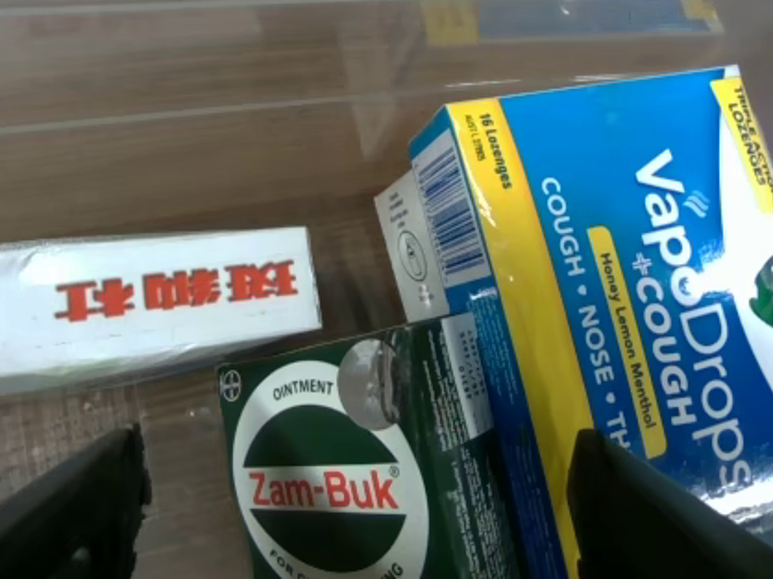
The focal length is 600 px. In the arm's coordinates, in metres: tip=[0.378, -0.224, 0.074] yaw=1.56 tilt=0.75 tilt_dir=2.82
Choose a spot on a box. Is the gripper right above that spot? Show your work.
Box: at (357, 415)
Spot straight below the gripper: (323, 449)
Offset right in the picture ≈ 0.005 m
Offset up in the picture ≈ 0.007 m
Picture right, in the arm's axes = (cos(yaw), sin(yaw)) = (cos(1.56), sin(1.56)) = (0.011, 1.000)
Picture up, in the arm's axes = (-sin(yaw), cos(yaw)) = (-1.000, 0.011)
Move = offset right × picture right + offset up × picture up = 0.005 × (0.011, 1.000) + 0.007 × (-1.000, 0.011) = (-0.007, 0.005) m
New position = tip + move = (0.378, -0.224) + (-0.007, 0.005) = (0.371, -0.219) m
Length of the move = √((-0.007)² + 0.005²) = 0.009 m
Lined up (within 0.02 m)? 0.009 < 0.02, so yes
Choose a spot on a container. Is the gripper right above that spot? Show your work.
Container: at (0, 113)
Spot straight below the gripper: (323, 449)
Offset right in the picture ≈ -0.084 m
Offset up in the picture ≈ 0.086 m
Picture right, in the arm's axes = (cos(yaw), sin(yaw)) = (cos(1.56), sin(1.56)) = (0.011, 1.000)
Picture up, in the arm's axes = (-sin(yaw), cos(yaw)) = (-1.000, 0.011)
Move = offset right × picture right + offset up × picture up = -0.084 × (0.011, 1.000) + 0.086 × (-1.000, 0.011) = (-0.087, -0.083) m
New position = tip + move = (0.378, -0.224) + (-0.087, -0.083) = (0.291, -0.307) m
Length of the move = √((-0.087)² + (-0.083)²) = 0.120 m
Lined up (within 0.02 m)? 0.120 ≥ 0.02, so no
